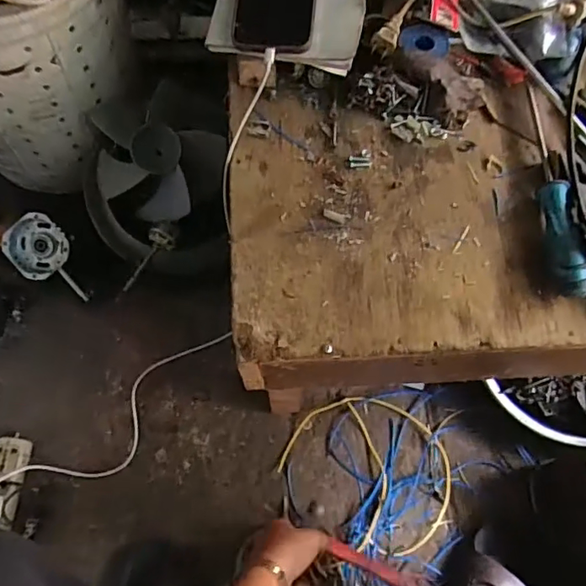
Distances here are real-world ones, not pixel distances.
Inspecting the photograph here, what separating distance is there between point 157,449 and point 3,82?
1.639 feet

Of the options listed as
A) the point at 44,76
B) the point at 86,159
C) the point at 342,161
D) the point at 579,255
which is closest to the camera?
the point at 579,255

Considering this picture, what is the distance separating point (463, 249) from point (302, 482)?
0.400 meters

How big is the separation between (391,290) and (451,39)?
0.293 meters

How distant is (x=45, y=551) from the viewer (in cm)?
65.8

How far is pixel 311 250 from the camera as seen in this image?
487mm

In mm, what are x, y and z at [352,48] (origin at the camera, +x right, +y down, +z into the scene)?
(57, -237, 512)

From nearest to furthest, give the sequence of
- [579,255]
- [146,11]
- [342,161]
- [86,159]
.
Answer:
[579,255], [342,161], [86,159], [146,11]

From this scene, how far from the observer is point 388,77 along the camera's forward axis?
534 mm

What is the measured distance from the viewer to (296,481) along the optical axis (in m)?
0.717

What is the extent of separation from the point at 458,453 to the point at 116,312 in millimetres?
527

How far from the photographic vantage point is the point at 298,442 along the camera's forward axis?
0.738 meters

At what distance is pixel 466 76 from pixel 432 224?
0.183 m

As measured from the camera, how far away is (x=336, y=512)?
2.316 feet

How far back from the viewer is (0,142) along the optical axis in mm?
727

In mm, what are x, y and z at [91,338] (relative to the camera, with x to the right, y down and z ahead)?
(-297, 68, 786)

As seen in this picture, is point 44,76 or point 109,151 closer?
point 44,76

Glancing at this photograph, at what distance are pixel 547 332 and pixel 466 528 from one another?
0.360 meters

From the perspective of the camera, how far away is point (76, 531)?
670 millimetres

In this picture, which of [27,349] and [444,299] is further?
[27,349]

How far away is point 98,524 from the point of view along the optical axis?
677 millimetres

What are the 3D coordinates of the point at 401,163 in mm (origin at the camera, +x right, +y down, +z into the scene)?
(107, -128, 523)

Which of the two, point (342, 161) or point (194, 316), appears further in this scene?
point (194, 316)
